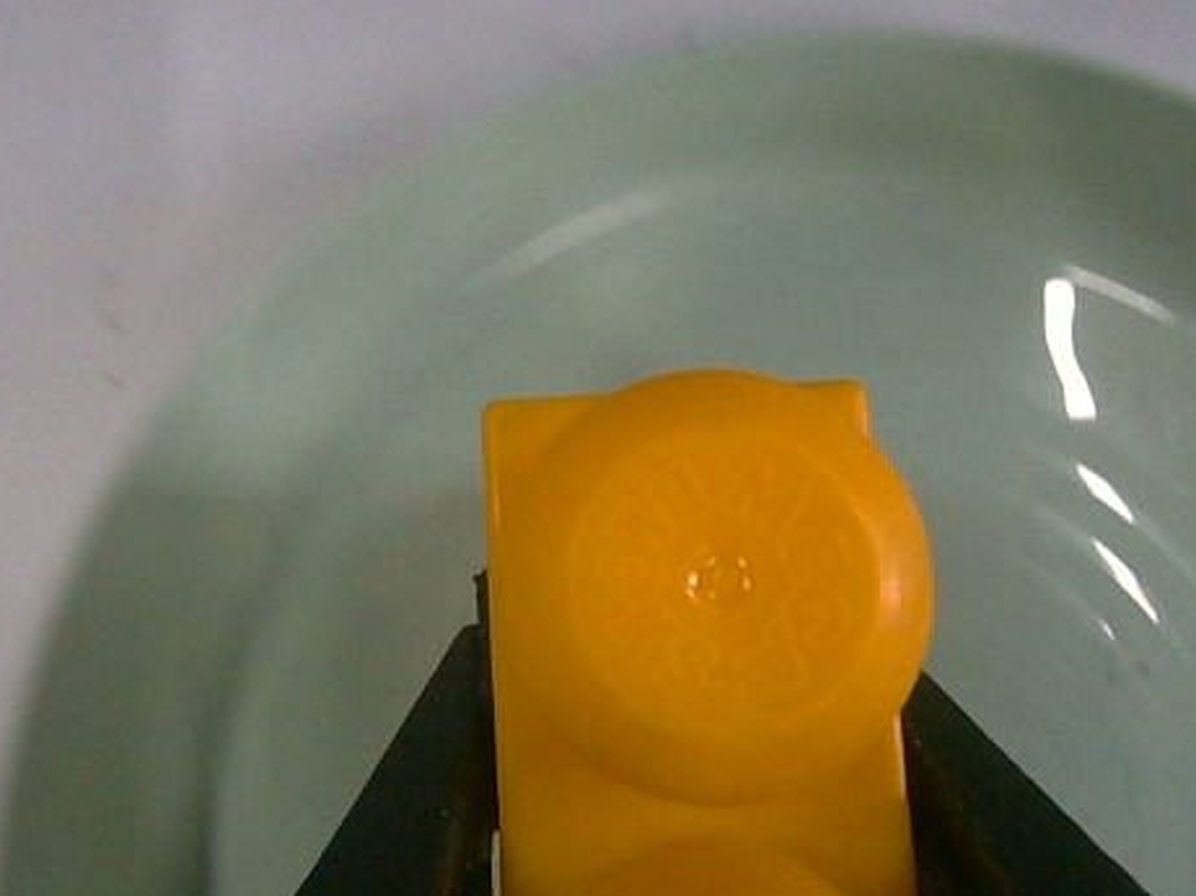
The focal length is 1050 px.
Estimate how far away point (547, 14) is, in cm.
15.4
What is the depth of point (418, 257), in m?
0.131
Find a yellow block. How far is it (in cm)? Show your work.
Location: (713, 586)
Opposite edges: (499, 713), (905, 698)
Span in pixels = √((905 − 499)² + (713 − 698)²) = 406 px
Real span ≈ 2.8 cm
Depth = focal length × real span ÷ span in pixels = 1050 × 2.8 ÷ 406 = 7.2 cm
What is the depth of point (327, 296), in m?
0.127
